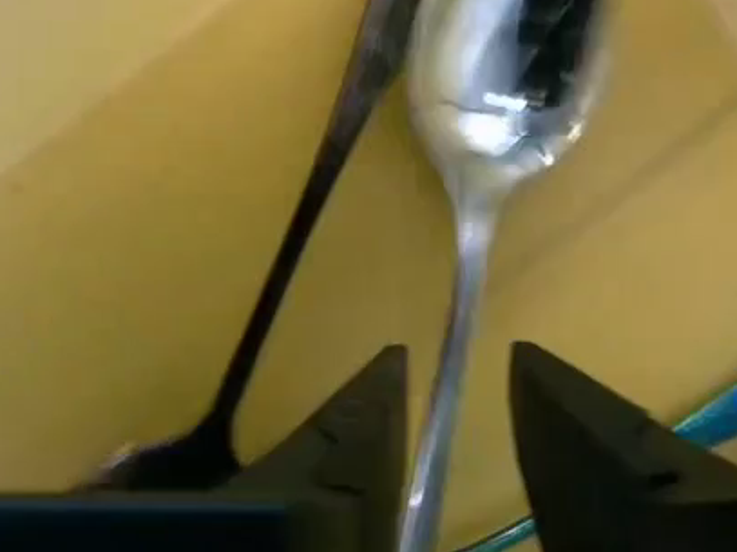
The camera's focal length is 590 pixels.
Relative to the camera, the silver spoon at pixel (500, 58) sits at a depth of 0.114 meters.
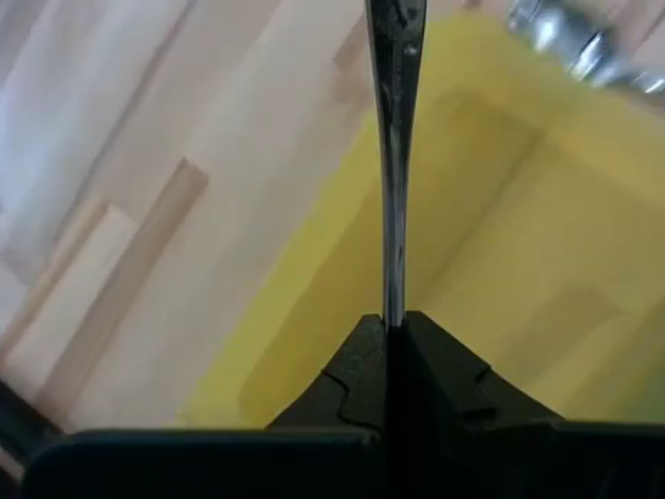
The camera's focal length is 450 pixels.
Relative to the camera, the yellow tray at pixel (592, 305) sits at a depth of 0.236 meters.
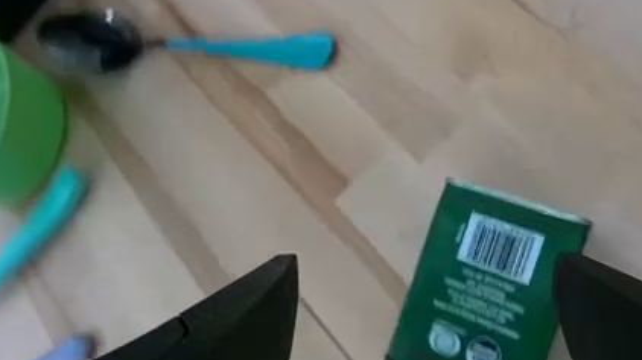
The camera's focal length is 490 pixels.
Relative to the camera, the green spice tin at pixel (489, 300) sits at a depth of 0.179 meters.
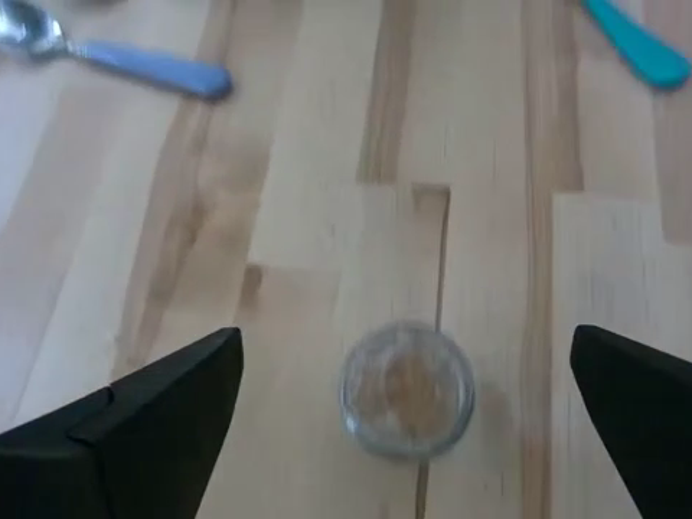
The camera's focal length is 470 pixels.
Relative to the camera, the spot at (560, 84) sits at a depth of 0.216 meters.
